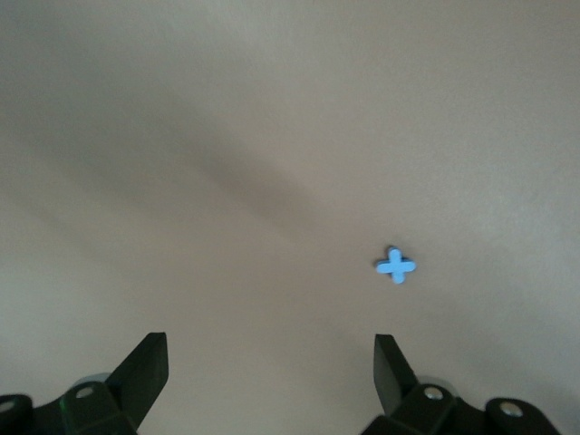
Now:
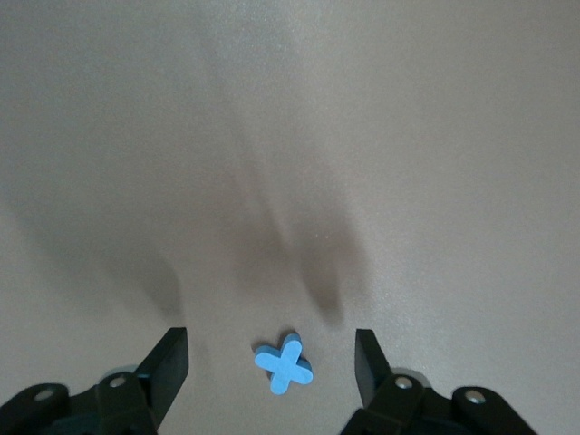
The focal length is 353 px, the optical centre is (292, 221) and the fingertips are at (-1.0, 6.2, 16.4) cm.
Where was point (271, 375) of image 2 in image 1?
[391, 274]
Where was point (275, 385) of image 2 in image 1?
[396, 279]
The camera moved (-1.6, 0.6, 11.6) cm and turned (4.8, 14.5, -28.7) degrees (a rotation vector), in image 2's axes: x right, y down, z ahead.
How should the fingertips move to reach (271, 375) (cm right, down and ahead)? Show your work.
In image 1: (391, 274)
Lens distortion: small
Without the rotation = (391, 274) rotated by (-4.8, -14.5, 28.7) degrees = (260, 321)
Shift in y = 321 - 375 = -54 px
Pixels from centre = 321 - 221 = 100 px
Depth = (focal length · move down - pixels from centre · move ahead) / shift = (353 · 0.6 - 100 · 11.6) / (-54) = (211.8 - 1160) / (-54) = -948.2 / (-54) = 17.6 cm
Right of the camera = (x - centre x) · depth / focal length = (271 - 292) · 17.6 / 353 = -1.0 cm
Down from the camera = (y - centre y) · depth / focal length = (375 - 221) · 17.6 / 353 = 7.7 cm
Offset = (right, down, depth) - fingertips = (-1.0, 7.7, 17.6) - (-1.0, 6.2, 16.4) = (0.0, 1.5, 1.2) cm
Is that point where the fingertips would close? maybe
